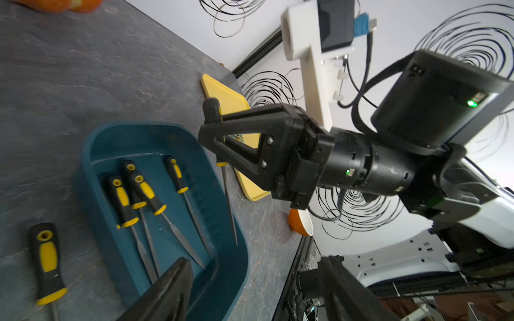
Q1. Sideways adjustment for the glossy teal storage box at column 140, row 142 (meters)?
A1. left by 0.162 metres

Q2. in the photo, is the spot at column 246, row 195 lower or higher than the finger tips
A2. higher

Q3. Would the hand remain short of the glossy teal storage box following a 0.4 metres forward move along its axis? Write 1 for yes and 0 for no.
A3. 0

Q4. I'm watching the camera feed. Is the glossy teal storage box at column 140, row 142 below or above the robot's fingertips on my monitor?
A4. above

